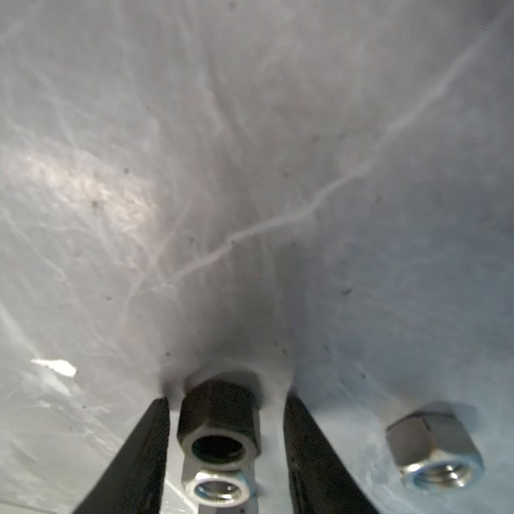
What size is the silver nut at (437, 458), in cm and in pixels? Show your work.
True span: about 2.5 cm
Opposite edges: (420, 414), (450, 490)
Span in pixels = sqrt((450 - 420)^2 + (490 - 414)^2) = 82 px
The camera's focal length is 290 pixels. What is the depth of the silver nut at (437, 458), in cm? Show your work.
Distance = focal length * true span / span in pixels = 290 * 2.5 / 82 = 8.8 cm
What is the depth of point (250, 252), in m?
0.067
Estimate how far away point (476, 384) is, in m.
0.086
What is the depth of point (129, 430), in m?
0.108
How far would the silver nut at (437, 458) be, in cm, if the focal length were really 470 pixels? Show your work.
Distance = focal length * true span / span in pixels = 470 * 2.5 / 82 = 14.3 cm
